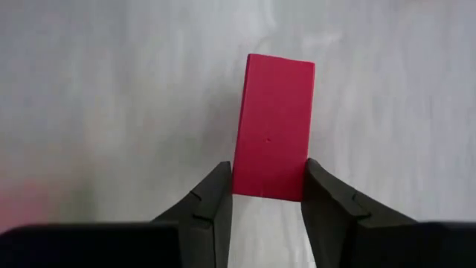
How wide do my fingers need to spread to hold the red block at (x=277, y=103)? ~2.8 cm.
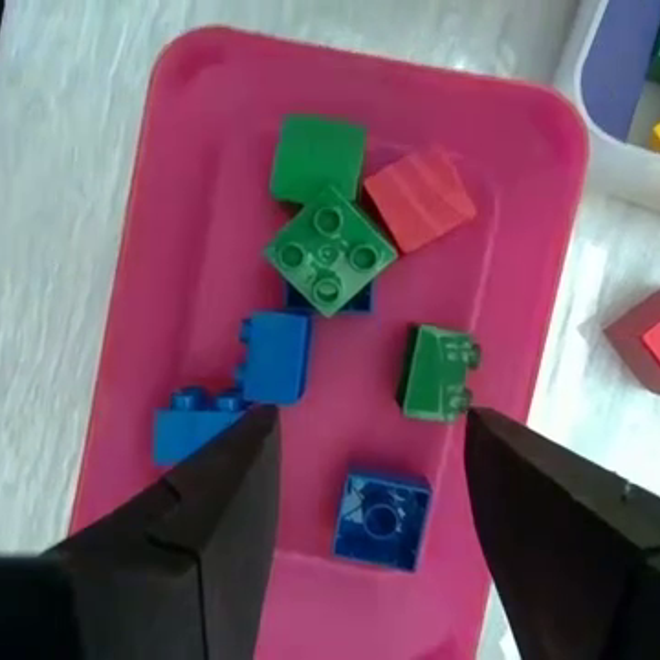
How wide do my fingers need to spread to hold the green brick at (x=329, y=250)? ~3.2 cm.
